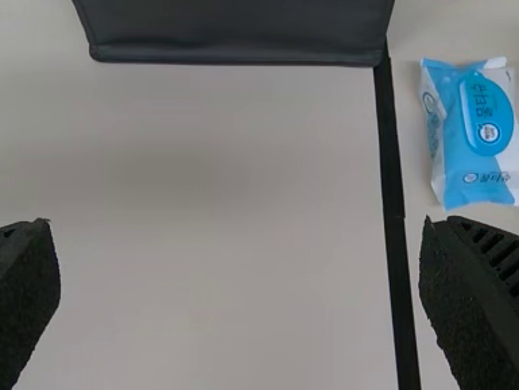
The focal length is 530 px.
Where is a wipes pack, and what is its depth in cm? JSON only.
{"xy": [484, 162], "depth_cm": 44.0}
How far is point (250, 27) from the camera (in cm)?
50.3
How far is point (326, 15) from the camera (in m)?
0.487
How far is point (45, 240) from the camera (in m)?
0.108
